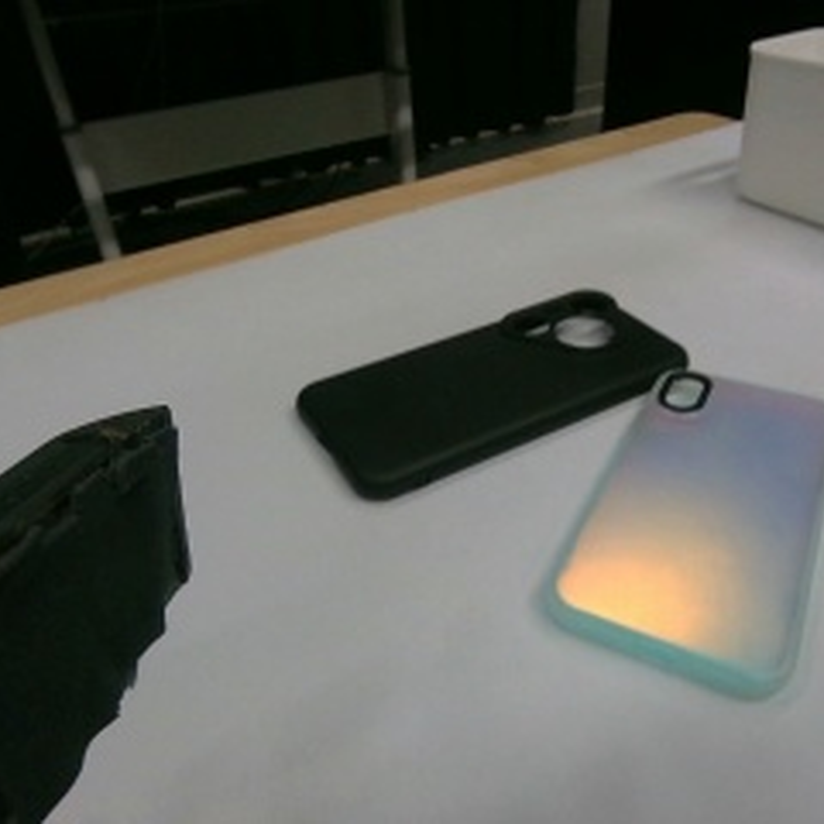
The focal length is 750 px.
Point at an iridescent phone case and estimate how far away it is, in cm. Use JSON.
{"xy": [681, 578], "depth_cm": 23.5}
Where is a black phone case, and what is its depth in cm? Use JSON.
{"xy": [451, 403], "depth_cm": 30.6}
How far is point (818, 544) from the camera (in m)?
0.251
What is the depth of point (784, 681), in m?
0.209
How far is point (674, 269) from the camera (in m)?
0.425
